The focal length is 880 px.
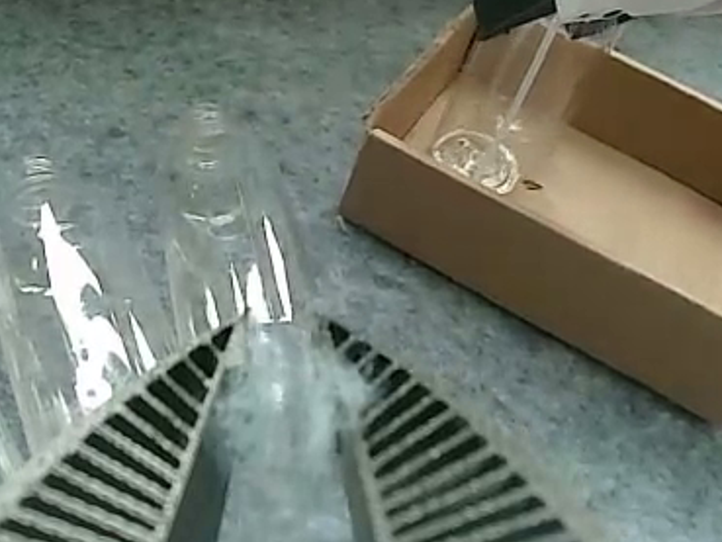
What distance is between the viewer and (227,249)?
29.5 cm

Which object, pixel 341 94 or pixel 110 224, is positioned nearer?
pixel 110 224

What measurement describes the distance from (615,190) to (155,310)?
223 mm

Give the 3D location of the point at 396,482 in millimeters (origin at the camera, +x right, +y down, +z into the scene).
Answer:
(4, 24, 102)

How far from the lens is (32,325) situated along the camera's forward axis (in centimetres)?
24.7

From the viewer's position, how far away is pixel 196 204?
30.5cm

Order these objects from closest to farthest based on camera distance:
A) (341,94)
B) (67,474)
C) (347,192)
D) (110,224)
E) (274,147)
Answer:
(67,474), (110,224), (347,192), (274,147), (341,94)

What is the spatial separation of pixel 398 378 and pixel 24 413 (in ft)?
0.476

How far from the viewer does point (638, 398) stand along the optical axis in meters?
0.312

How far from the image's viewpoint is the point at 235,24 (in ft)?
1.301

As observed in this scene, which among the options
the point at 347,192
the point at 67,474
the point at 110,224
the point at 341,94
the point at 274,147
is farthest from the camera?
the point at 341,94

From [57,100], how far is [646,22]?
38.5 centimetres

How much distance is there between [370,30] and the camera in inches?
17.04

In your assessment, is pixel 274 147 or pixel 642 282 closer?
pixel 642 282

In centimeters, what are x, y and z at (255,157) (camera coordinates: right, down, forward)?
(-4.0, -4.3, 33.3)

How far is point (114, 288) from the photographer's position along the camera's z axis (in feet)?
0.874

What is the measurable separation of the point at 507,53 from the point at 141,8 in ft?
0.537

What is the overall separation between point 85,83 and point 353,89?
119 millimetres

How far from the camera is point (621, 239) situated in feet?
1.222

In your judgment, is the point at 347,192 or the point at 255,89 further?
the point at 255,89

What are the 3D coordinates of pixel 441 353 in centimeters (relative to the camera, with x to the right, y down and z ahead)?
(2.6, 2.7, 29.5)

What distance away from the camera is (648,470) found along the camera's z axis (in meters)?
0.289

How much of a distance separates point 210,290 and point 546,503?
0.197 metres
